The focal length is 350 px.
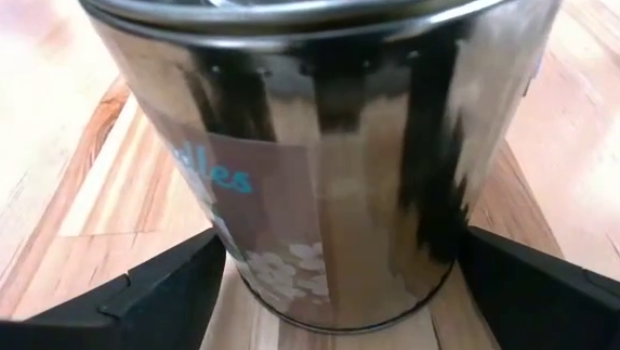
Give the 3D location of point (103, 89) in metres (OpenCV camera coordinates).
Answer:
(-0.089, -0.037, 0.152)

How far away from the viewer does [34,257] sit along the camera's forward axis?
0.105m

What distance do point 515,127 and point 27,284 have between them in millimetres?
174

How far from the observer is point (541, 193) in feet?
0.384

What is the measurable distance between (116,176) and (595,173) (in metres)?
0.166

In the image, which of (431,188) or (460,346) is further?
(460,346)

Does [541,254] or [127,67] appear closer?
[127,67]

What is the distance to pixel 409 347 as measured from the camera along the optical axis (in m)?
0.089

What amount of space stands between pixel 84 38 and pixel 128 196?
0.115 metres

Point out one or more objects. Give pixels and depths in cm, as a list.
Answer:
- silvery metal holder [320, 147]: 5.0 cm

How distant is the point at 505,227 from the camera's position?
110mm

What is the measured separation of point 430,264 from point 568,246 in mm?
55

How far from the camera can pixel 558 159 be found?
12.5 centimetres

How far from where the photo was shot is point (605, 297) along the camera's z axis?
61 millimetres

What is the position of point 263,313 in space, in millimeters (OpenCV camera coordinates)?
(-13, 39, 98)

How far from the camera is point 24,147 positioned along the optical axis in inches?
5.28

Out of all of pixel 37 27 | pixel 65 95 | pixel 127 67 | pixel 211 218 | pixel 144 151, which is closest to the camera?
pixel 127 67

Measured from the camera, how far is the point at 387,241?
68mm
